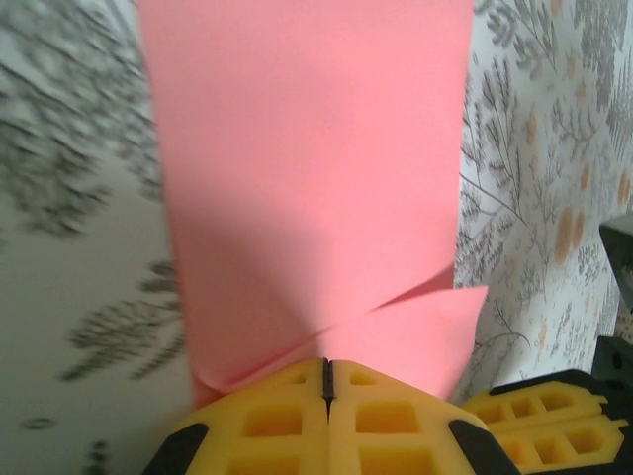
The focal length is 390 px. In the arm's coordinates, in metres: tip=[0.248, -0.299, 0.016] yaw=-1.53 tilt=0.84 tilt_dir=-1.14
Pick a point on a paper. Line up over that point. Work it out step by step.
Paper: at (309, 116)
Going straight down, the gripper lands at: (315, 373)
Gap right in the picture ≈ -0.001 m
Gap up in the picture ≈ 0.062 m
Picture right, in the arm's axes = (cos(yaw), sin(yaw)) = (cos(-1.53), sin(-1.53)) = (0.041, -0.999)
Picture up, in the arm's axes = (-sin(yaw), cos(yaw)) = (0.999, 0.041)
Move = gap right × picture right + gap up × picture up = -0.001 × (0.041, -0.999) + 0.062 × (0.999, 0.041) = (0.062, 0.004) m
New position = tip + move = (0.248, -0.299) + (0.062, 0.004) = (0.310, -0.295) m
Length of the move = √(0.062² + 0.004²) = 0.062 m
Already lined up (within 0.02 m)? 0.062 ≥ 0.02, so no
